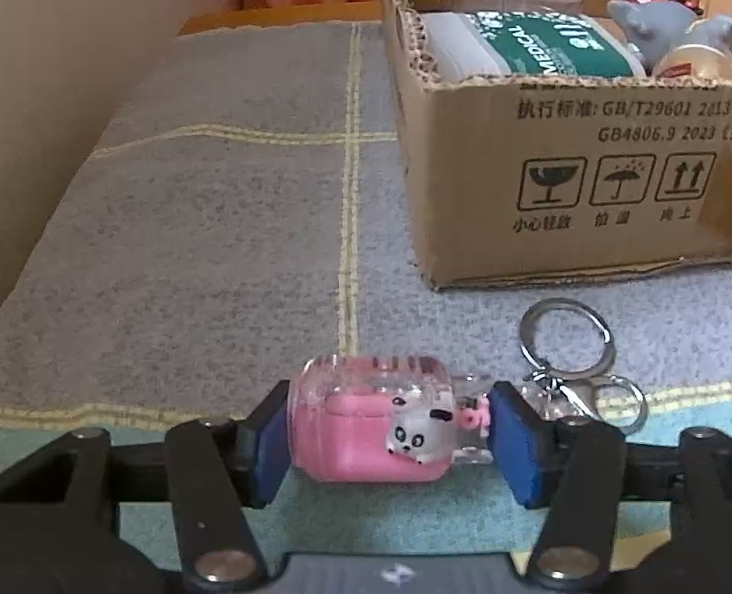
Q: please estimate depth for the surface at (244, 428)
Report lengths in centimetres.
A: 11.0 cm.
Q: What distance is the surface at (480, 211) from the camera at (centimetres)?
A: 17.0 cm.
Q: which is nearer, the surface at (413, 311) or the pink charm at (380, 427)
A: The pink charm at (380, 427).
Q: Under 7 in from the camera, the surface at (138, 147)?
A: No.
